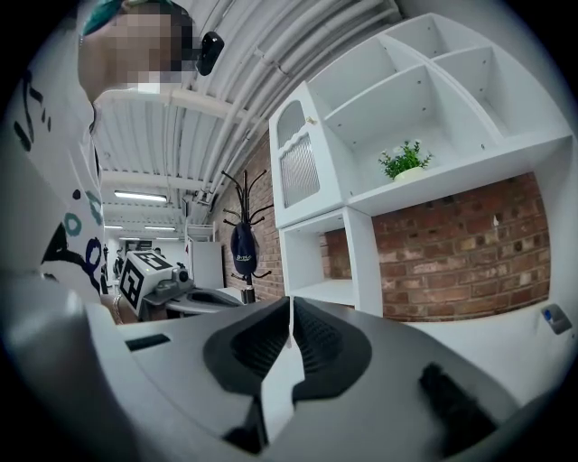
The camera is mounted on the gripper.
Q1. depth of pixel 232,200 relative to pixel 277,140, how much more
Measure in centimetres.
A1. Just about 150.9 cm.

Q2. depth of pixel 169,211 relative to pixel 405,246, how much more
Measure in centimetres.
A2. Just about 320.2 cm.

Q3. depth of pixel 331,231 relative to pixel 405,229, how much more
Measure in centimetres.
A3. Just about 25.8 cm.

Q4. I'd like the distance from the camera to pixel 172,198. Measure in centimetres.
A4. The depth is 304.2 cm.

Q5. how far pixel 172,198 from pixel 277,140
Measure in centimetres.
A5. They're about 409.8 cm apart.

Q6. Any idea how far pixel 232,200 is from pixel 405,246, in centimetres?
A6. approx 222.8 cm

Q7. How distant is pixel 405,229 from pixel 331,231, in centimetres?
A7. Looks like 34.9 cm.

